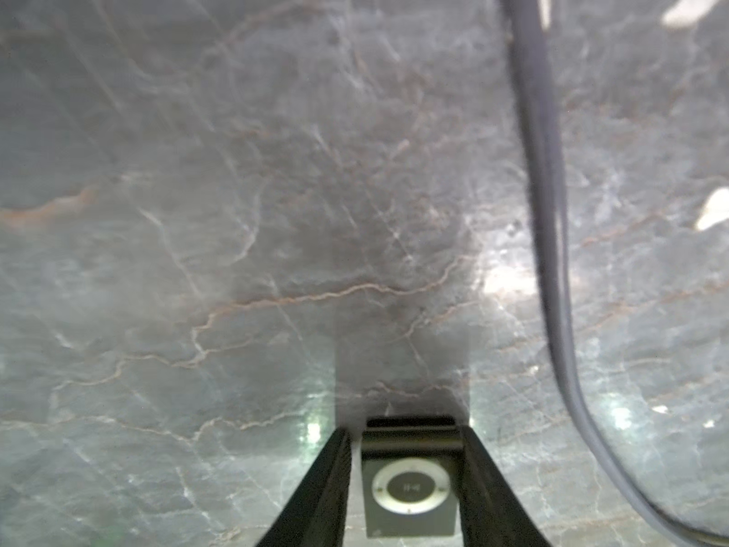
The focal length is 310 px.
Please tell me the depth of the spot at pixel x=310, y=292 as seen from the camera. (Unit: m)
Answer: 0.068
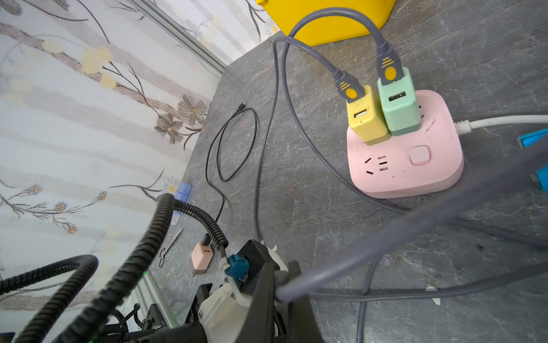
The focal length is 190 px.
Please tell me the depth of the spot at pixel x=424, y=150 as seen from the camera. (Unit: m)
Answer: 0.173
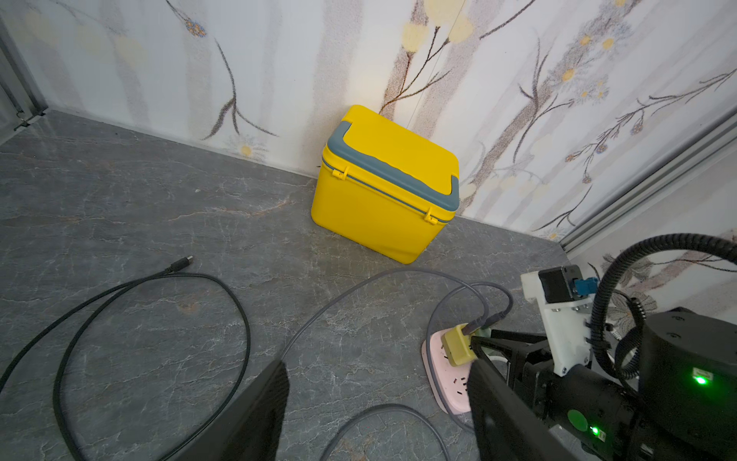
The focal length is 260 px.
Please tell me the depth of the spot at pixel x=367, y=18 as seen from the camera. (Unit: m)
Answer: 0.374
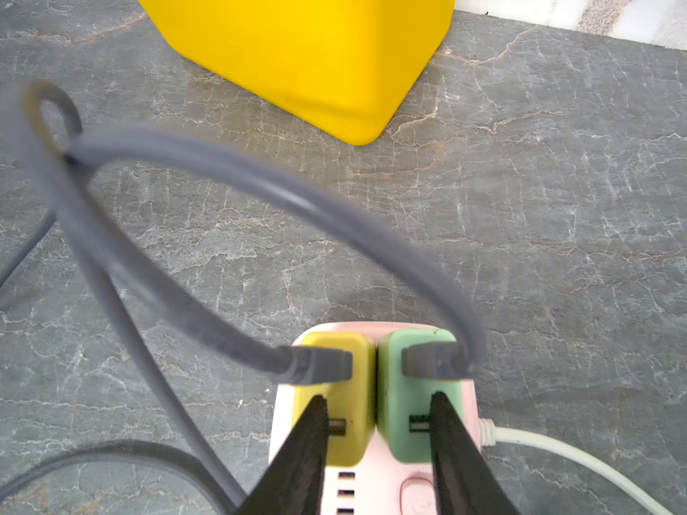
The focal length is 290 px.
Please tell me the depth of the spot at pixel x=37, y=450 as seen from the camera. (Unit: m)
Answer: 0.178
